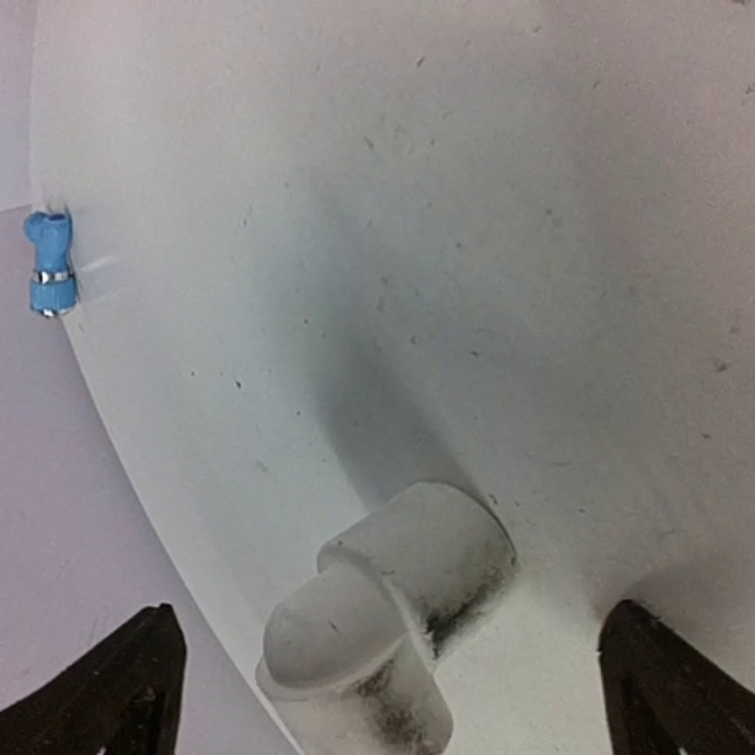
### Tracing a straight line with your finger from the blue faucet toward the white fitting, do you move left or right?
right

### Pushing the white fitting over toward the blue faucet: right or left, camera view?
left

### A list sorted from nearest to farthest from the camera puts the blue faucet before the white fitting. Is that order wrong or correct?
wrong

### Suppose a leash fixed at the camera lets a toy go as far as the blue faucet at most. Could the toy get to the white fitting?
yes

